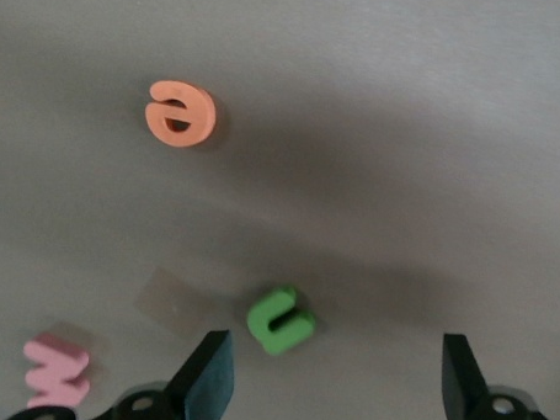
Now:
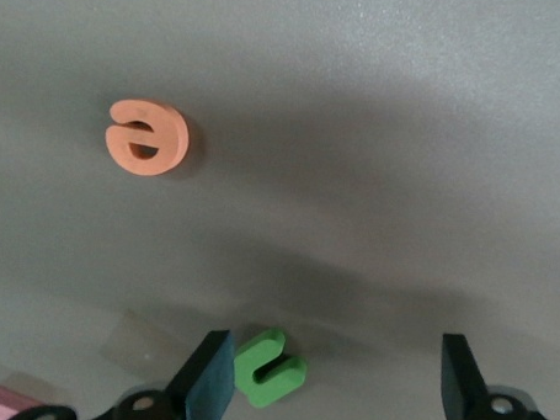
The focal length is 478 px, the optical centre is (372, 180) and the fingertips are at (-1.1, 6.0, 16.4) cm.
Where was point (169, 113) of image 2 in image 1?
[200, 93]
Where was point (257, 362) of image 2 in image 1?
[272, 313]
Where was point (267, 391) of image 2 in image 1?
[280, 339]
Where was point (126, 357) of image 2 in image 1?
[155, 309]
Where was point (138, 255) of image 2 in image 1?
[169, 217]
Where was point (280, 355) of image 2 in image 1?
[291, 308]
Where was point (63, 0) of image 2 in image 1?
out of view
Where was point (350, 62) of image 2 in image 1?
[356, 50]
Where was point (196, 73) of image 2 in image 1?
[223, 59]
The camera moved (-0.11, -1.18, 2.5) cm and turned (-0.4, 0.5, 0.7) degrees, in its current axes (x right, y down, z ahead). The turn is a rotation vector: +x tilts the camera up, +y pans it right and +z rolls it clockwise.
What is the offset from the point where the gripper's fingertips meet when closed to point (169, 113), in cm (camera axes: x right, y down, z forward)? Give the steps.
Match in image 1: (200, 93)
Lens distortion: small
Without the rotation = (200, 93) rotated by (0.4, -0.5, -0.7) degrees = (194, 91)
Disparity in x = 194 - 169 = 25 px
Pixels from centre = 194 - 372 = -178 px
Depth = (focal length * move right - pixels from centre * move ahead) / disparity = (478 * (-0.11) - (-178) * 2.5) / 25 = (-52.58 - (-445)) / 25 = 392.42 / 25 = 15.7 cm
Right of the camera = (x - centre x) * depth / focal length = (169 - 372) * 15.7 / 478 = -6.7 cm
Down from the camera = (y - centre y) * depth / focal length = (113 - 180) * 15.7 / 478 = -2.2 cm
From the fingertips = (right, down, depth) - fingertips = (-6.7, -2.2, 15.7) - (-1.1, 6.0, 16.4) = (-5.6, -8.2, -0.7) cm
If I closed now, would that point be between the fingertips? no
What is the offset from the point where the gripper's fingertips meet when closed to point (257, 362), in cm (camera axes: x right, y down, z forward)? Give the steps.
Match in image 1: (272, 313)
Lens distortion: small
Without the rotation = (272, 313) rotated by (0.4, -0.5, -0.7) degrees = (269, 311)
Disparity in y = 311 - 362 = -51 px
Pixels from centre = 311 - 180 = 131 px
Depth = (focal length * move down - pixels from centre * move ahead) / disparity = (478 * (-1.18) - 131 * 2.5) / (-51) = (-564.04 - 327.5) / (-51) = -891.54 / (-51) = 17.5 cm
Right of the camera = (x - centre x) * depth / focal length = (257 - 372) * 17.5 / 478 = -4.2 cm
Down from the camera = (y - centre y) * depth / focal length = (362 - 180) * 17.5 / 478 = 6.7 cm
From the fingertips = (right, down, depth) - fingertips = (-4.2, 6.7, 17.5) - (-1.1, 6.0, 16.4) = (-3.1, 0.7, 1.1) cm
If I closed now, would that point be between the fingertips? maybe
